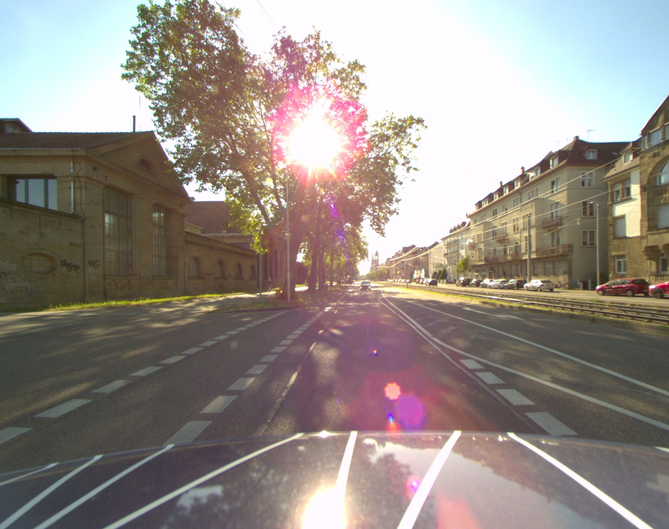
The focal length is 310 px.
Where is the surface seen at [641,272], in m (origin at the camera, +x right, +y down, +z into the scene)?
(28.52, 0.79, 26.34)

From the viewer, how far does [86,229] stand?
55.6 feet

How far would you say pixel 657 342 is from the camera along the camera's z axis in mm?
6277

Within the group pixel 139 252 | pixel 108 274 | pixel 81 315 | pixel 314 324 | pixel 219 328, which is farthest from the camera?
pixel 139 252

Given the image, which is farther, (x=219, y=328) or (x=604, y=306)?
(x=604, y=306)

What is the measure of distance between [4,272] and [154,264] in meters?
9.56

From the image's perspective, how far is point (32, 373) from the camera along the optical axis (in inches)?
217

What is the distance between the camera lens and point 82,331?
30.7 feet

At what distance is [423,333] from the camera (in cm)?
835

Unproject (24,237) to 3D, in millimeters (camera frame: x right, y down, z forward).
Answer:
(-13178, -1088, 14140)

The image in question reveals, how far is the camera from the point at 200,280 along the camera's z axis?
28.9 metres

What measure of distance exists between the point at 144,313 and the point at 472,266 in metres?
73.5

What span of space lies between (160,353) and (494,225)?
199 feet

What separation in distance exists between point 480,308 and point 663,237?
2238 cm

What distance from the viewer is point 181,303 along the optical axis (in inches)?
757

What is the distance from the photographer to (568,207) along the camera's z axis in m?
36.2

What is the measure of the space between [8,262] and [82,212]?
4.30 m

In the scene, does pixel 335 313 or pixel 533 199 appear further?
pixel 533 199

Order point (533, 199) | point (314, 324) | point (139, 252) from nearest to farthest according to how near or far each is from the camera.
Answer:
point (314, 324) → point (139, 252) → point (533, 199)

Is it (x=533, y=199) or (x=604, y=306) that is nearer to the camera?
(x=604, y=306)

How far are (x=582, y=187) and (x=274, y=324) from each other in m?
42.9

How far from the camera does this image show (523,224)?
1754 inches

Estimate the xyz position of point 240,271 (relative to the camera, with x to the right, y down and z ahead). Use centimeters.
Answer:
(-1162, 105, 3960)
